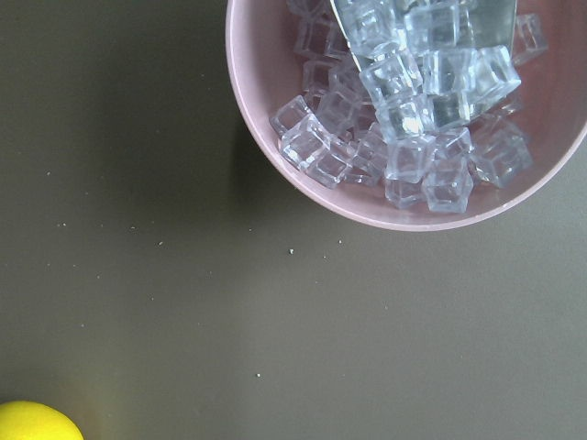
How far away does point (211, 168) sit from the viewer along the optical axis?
32.1cm

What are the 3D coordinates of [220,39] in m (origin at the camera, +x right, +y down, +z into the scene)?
(-0.055, -0.132, 0.314)

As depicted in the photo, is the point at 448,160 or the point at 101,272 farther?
the point at 101,272

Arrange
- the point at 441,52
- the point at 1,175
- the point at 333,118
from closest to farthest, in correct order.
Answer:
the point at 441,52 → the point at 333,118 → the point at 1,175

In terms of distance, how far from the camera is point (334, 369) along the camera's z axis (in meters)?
0.334

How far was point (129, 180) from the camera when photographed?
32.1 cm

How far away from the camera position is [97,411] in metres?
0.334

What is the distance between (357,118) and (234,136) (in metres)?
0.101

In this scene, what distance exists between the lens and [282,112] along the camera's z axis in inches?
10.38

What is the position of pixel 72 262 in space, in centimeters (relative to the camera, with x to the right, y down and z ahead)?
(-17.0, 3.4, 32.5)

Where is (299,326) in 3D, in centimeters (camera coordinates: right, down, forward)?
(0.4, 8.5, 33.1)

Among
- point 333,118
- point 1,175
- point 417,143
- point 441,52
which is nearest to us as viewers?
point 441,52

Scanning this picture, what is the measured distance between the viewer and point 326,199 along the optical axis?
22.9cm

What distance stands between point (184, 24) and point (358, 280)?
0.232 metres

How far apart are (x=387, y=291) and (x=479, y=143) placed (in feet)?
0.436

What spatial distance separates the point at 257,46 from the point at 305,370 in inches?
9.41

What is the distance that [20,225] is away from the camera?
0.323m

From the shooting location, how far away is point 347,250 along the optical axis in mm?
327

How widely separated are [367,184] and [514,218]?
128mm

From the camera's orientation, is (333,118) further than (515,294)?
No

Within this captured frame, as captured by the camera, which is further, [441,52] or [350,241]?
[350,241]

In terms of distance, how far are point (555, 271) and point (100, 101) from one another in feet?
1.217

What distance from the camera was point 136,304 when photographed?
0.328 metres
